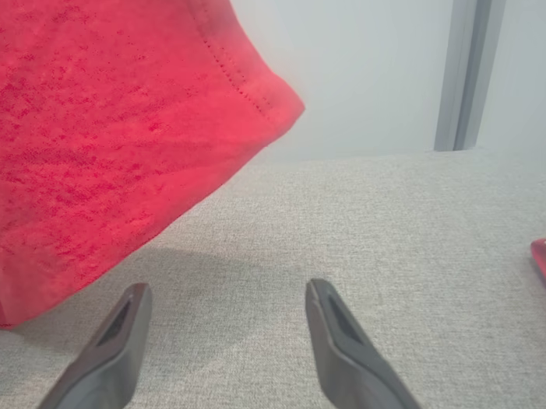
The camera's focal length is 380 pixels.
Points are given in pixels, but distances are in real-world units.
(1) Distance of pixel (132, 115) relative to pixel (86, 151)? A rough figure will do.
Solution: 26 mm.
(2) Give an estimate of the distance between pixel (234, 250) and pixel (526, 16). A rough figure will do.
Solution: 563 mm.
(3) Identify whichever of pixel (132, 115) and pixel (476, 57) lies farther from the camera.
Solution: Pixel (476, 57).
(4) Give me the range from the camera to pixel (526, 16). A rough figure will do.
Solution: 572 mm.
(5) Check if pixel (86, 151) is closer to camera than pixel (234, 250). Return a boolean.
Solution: True
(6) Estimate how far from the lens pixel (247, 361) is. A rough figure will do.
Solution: 178 mm.
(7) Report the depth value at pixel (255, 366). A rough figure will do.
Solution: 176 mm.
